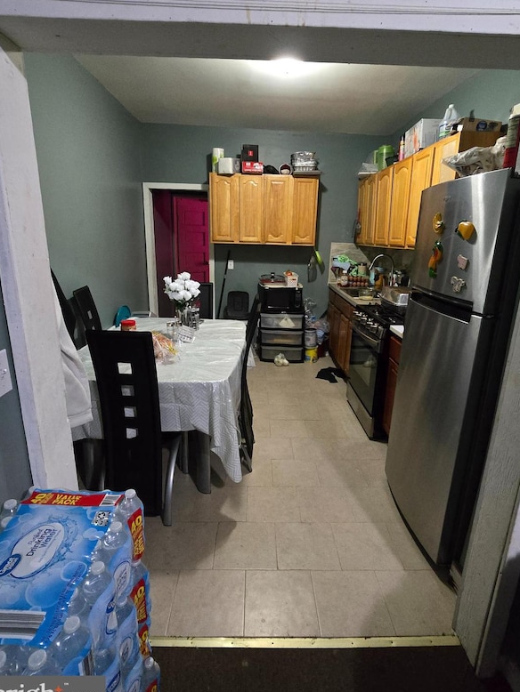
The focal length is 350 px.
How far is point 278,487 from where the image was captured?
2.14 metres

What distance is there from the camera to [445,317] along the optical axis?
145cm

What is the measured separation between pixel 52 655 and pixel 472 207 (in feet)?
5.72

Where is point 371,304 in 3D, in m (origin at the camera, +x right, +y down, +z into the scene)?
(1.01, -0.38, 3.12)

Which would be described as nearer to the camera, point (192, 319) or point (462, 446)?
point (462, 446)

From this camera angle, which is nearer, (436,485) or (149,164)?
(436,485)

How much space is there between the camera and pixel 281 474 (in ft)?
7.42

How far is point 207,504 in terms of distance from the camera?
2003 mm

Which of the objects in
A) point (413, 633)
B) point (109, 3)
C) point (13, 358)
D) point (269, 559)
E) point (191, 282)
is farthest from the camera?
point (191, 282)

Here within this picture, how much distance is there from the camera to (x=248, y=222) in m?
3.93

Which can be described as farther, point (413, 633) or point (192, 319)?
point (192, 319)

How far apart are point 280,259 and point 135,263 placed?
1722 millimetres

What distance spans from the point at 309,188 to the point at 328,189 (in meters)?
0.42

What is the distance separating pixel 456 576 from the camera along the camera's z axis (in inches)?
60.6

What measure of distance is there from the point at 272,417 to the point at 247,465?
2.36ft

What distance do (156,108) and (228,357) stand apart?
113 inches

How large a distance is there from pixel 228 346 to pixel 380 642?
5.12ft

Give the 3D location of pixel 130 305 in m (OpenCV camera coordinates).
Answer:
(-1.35, -0.43, 3.68)

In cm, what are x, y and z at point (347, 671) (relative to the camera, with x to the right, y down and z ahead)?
(31, 114, 126)

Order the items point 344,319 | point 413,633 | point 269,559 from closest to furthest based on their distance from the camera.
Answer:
point 413,633
point 269,559
point 344,319

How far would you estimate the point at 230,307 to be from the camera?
4399 mm

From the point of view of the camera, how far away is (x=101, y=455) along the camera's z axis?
198cm

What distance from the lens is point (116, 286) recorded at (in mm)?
3267
